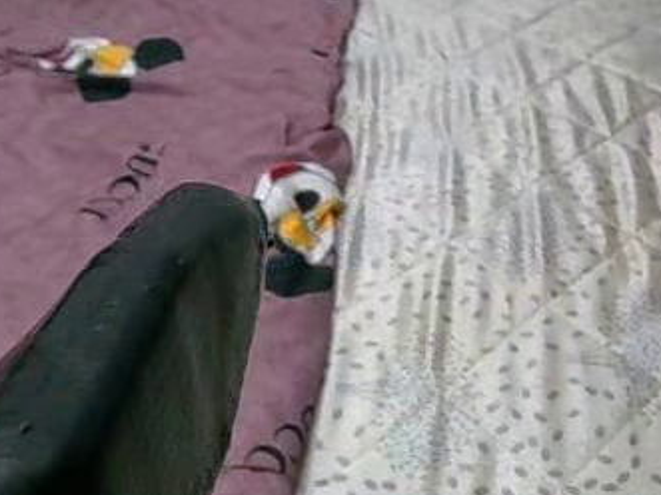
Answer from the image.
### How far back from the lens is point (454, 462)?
0.484 meters.

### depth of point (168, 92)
Around 0.786 meters.

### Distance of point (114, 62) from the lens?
Its depth is about 0.836 meters.

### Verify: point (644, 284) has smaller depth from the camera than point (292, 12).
yes

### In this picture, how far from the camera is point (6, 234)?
Maybe 0.656 meters.

